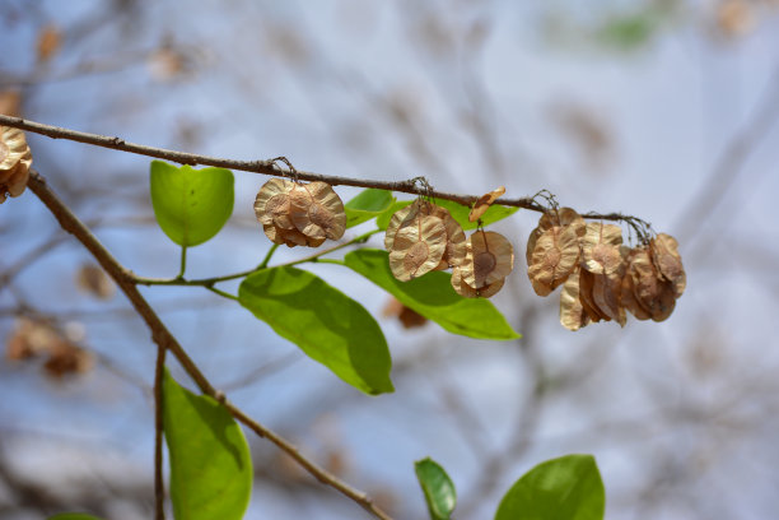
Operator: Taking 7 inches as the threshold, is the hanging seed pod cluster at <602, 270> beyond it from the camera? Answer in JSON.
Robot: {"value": true}
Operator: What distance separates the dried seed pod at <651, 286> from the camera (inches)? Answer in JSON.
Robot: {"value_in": 14.8}
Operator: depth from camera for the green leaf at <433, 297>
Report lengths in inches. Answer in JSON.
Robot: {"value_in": 16.8}
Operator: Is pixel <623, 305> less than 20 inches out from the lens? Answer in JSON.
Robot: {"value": true}
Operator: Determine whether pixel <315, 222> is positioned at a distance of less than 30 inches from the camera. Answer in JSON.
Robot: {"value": true}
